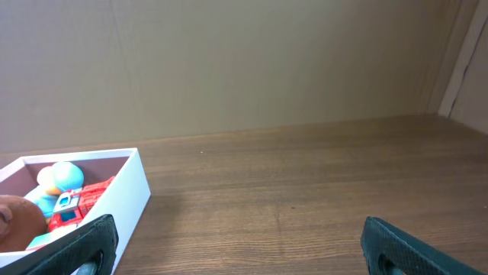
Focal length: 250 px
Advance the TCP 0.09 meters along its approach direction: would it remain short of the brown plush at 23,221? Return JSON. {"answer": true}
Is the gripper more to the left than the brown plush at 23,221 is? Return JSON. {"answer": false}
